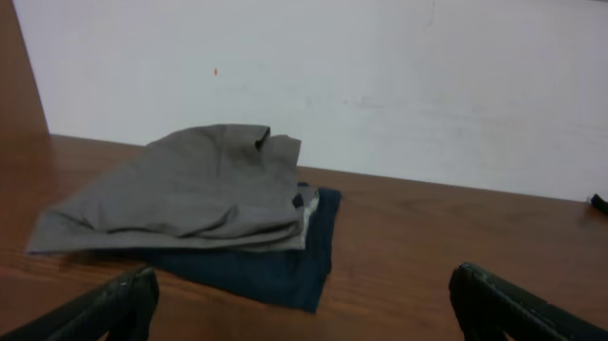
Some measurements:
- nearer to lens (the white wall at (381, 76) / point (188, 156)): point (188, 156)
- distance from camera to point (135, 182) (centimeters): 35.4
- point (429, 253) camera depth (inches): 16.9
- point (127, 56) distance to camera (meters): 0.560
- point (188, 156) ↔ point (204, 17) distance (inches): 10.0
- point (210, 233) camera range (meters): 0.293
